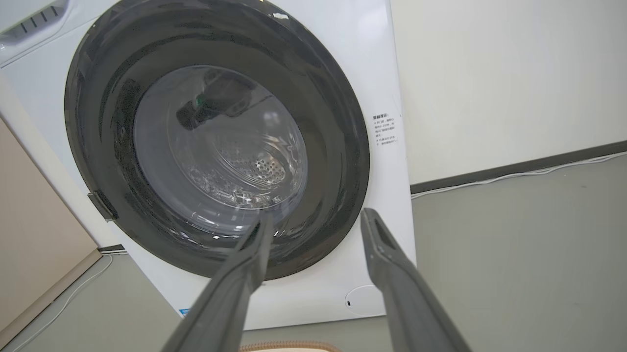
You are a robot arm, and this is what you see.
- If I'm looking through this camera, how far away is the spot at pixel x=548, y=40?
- 820 mm
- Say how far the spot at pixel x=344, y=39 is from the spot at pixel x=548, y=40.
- 1007 mm
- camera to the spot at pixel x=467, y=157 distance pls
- 1026 mm
